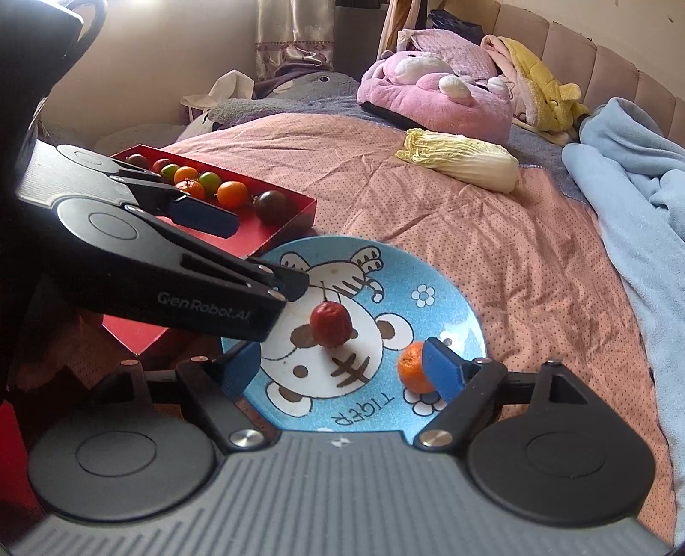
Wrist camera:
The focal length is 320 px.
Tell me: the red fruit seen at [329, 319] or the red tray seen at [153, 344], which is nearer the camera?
The red tray

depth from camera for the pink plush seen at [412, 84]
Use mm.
627 millimeters

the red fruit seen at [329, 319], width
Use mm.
31 millimeters

